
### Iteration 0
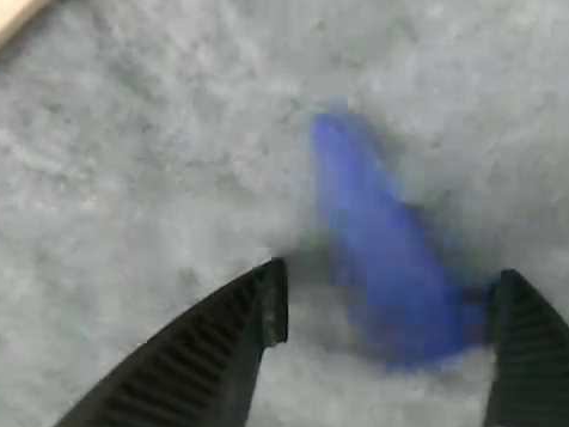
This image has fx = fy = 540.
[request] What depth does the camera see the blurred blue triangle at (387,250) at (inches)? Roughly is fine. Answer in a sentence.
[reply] The camera is 5 inches from the blurred blue triangle at (387,250).
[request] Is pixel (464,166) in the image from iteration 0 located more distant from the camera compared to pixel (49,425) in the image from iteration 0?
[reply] no
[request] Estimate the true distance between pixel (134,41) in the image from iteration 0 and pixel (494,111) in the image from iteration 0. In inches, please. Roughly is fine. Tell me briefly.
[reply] 3 inches or so.

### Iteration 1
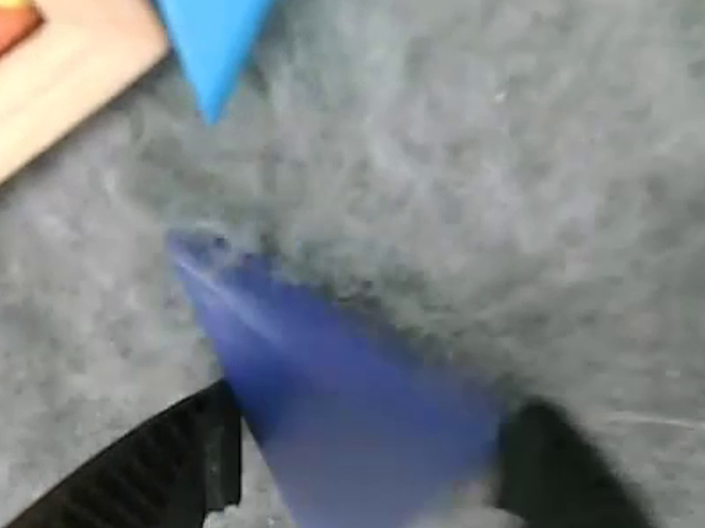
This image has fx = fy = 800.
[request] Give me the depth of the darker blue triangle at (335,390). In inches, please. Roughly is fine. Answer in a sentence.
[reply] I'd estimate 4 inches.
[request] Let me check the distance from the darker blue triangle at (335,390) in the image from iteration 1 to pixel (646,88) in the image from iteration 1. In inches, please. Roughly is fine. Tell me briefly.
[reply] Just about 2 inches.
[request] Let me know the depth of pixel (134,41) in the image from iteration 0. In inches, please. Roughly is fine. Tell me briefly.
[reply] Looks like 4 inches.
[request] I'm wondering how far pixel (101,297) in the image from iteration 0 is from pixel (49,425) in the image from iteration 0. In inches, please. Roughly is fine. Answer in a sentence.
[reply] I get 2 inches.
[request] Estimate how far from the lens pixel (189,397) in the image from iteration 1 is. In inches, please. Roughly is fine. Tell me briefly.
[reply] Around 4 inches.
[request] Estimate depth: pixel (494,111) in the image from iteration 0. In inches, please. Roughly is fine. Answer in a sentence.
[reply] It's 4 inches away.
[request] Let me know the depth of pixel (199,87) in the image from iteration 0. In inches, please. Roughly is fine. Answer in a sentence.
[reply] Its depth is about 4 inches.
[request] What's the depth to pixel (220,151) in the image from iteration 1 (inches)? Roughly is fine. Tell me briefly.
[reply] Approximately 4 inches.
